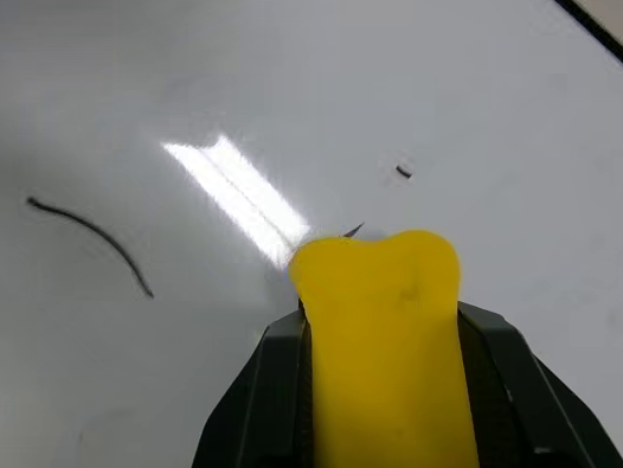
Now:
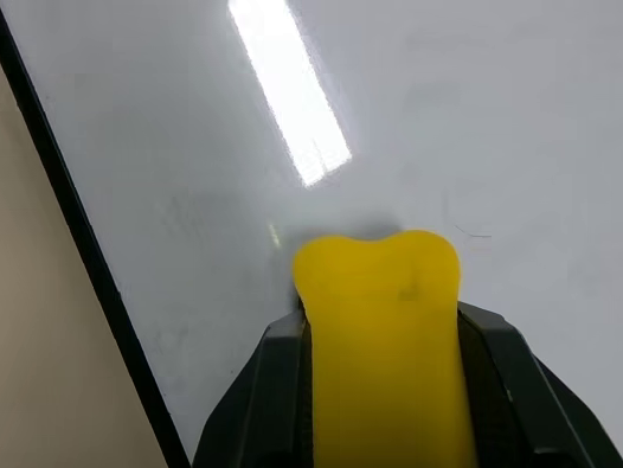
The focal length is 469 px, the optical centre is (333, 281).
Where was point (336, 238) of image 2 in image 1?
moved
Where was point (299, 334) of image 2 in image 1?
on the gripper
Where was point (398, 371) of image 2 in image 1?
moved
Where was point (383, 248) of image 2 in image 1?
moved
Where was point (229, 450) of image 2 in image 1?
on the gripper
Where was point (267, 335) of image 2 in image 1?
on the gripper
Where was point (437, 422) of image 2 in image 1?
moved
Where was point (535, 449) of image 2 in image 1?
on the gripper
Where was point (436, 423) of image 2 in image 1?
moved
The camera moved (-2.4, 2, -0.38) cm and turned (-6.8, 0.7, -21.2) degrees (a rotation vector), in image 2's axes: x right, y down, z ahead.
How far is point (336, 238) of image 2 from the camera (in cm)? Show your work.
Match in image 1: it moved, so can't triangulate
Depth by eye ~ 9.6 cm
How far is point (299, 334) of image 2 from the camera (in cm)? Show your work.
Match in image 1: it moves with the camera, so can't triangulate
Depth by eye ~ 8.1 cm
